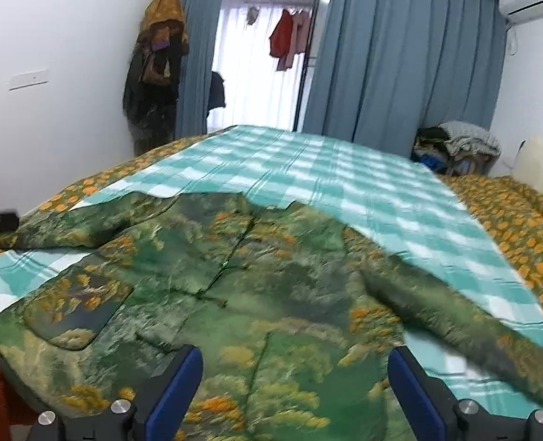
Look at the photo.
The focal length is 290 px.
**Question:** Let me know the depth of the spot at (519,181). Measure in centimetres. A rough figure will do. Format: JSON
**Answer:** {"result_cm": 126}

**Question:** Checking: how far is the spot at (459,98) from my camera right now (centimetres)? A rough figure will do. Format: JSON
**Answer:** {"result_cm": 214}

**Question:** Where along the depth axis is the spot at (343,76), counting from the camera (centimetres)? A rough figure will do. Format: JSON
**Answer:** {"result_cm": 221}

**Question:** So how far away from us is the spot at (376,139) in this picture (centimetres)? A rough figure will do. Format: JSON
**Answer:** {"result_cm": 234}

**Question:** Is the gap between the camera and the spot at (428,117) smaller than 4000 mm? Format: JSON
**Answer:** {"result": true}

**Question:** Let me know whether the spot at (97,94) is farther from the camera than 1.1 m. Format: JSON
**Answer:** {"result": true}

